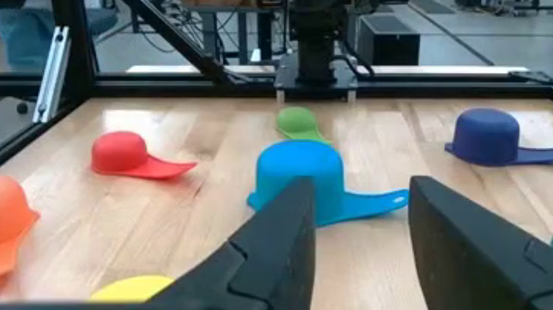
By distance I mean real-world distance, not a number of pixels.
distance between pixel (x=428, y=290) and pixel (x=503, y=237) - 25 mm
camera proximity pixel (x=43, y=251) vs pixel (x=428, y=290) - pixel (x=428, y=290)
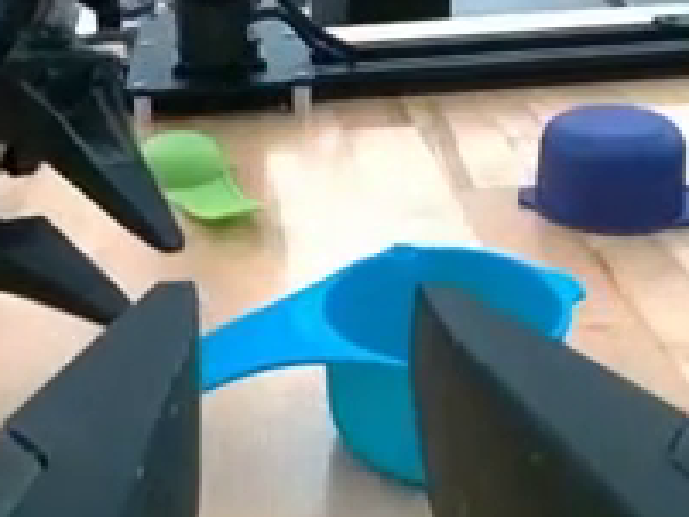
distance between pixel (x=269, y=224) and pixel (x=347, y=296) - 176 mm
camera proximity pixel (x=347, y=296) vs pixel (x=392, y=186) - pixel (x=347, y=296)
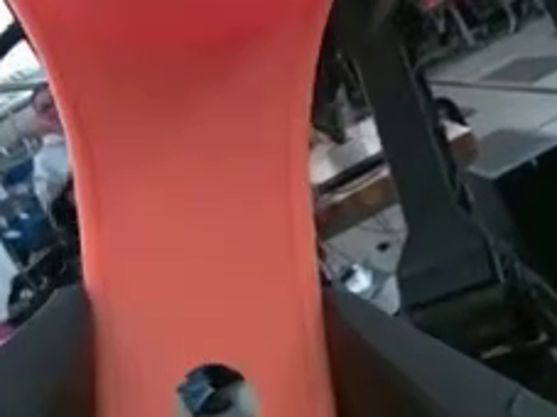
distance between pixel (x=209, y=121) and pixel (x=433, y=165) - 484 mm
camera proximity pixel (x=33, y=393) vs pixel (x=87, y=74) - pixel (x=33, y=393)
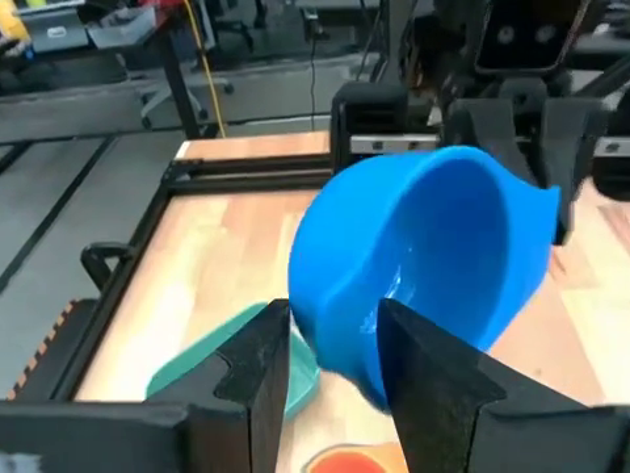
distance between pixel (x=134, y=57) and pixel (x=152, y=289) - 3051 mm
camera proximity pixel (x=492, y=283) vs pixel (x=578, y=296) - pixel (x=492, y=283)
